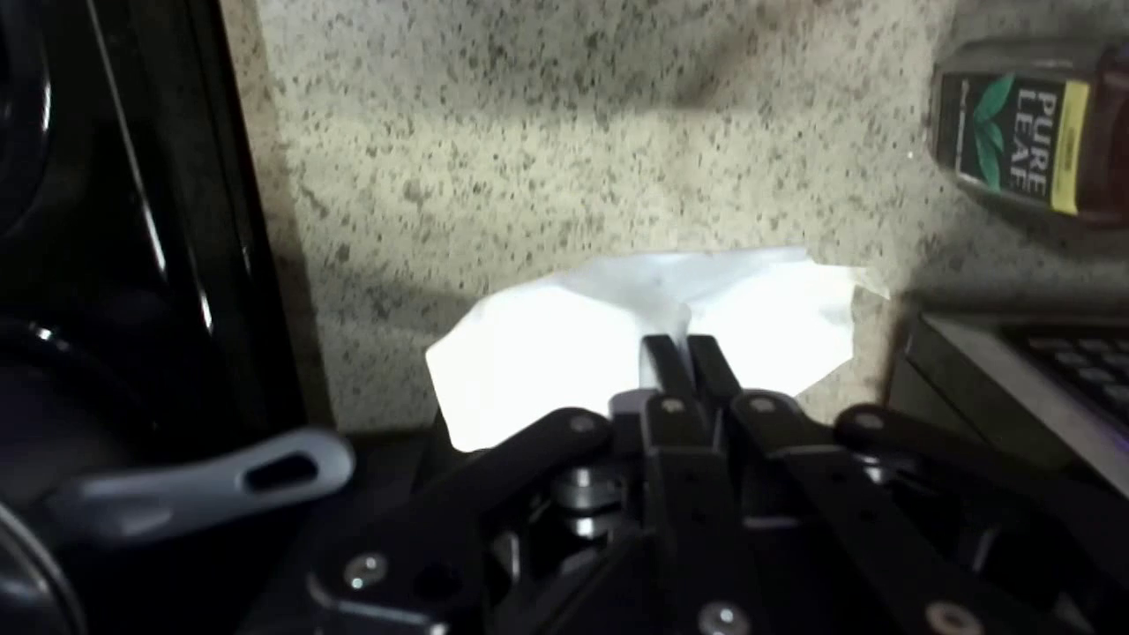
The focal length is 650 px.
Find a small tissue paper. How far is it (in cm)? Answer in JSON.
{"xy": [538, 362], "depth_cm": 19.5}
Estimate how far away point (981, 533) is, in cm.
10.5
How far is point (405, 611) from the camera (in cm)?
8.4
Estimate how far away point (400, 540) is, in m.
0.091
